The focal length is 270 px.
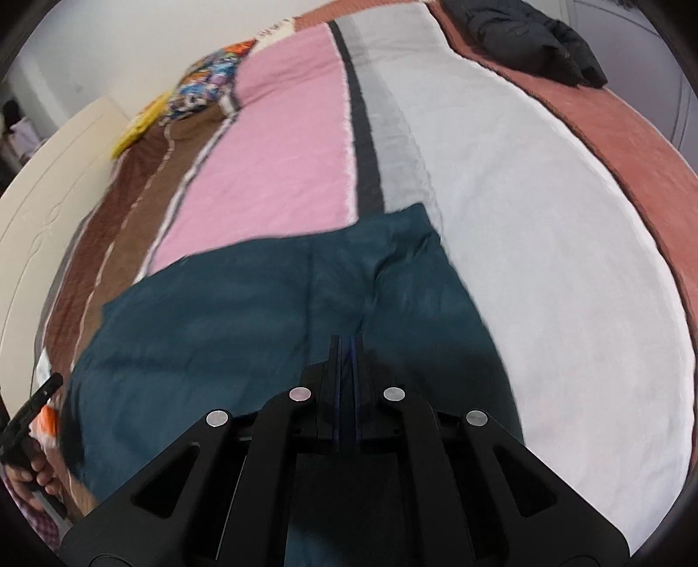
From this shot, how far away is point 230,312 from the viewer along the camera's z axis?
200 mm

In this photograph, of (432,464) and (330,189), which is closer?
(432,464)

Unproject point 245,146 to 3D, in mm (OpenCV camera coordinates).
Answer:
(-204, -271, 467)

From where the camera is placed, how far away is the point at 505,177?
0.768 feet

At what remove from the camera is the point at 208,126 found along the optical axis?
2.396 ft

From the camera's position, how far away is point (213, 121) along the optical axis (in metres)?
0.719

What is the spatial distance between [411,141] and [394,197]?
4.44 inches

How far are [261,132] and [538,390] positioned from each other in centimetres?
60.2

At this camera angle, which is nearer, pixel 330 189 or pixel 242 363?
pixel 242 363

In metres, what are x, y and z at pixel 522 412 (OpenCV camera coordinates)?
(0.117, 0.087, 0.134)

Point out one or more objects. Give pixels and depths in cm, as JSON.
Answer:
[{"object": "bed", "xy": [545, 217], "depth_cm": 19.8}]

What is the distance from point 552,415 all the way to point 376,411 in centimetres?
15.1

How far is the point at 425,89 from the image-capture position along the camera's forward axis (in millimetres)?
391

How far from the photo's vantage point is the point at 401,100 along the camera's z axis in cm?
38.4

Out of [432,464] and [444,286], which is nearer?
[432,464]

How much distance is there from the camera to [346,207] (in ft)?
0.888

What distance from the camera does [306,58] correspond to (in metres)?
0.633

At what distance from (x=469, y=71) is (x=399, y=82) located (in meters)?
0.168
